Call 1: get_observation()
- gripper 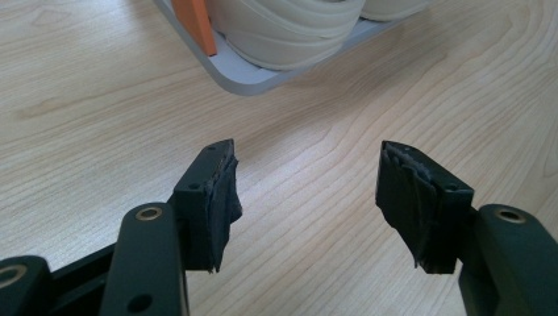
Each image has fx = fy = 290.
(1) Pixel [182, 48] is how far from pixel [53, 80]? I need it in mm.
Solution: 75
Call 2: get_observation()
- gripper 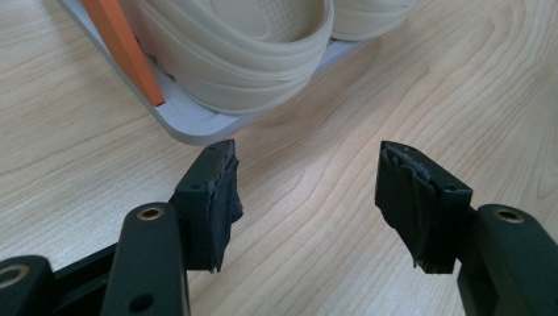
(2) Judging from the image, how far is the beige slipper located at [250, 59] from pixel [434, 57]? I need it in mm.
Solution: 199
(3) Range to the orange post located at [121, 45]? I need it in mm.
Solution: 131
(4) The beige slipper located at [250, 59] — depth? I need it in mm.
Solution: 126
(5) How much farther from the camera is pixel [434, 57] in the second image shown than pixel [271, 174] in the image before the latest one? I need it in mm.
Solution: 80
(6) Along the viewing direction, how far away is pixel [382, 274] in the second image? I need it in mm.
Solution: 160
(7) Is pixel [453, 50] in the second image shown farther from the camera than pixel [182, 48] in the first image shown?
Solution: yes
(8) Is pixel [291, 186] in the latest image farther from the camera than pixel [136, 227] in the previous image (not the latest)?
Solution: yes
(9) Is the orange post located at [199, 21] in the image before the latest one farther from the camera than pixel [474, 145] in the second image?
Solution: no
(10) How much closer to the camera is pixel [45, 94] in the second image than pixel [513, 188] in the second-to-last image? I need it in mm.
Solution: 64
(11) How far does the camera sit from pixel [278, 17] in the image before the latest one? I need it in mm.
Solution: 152
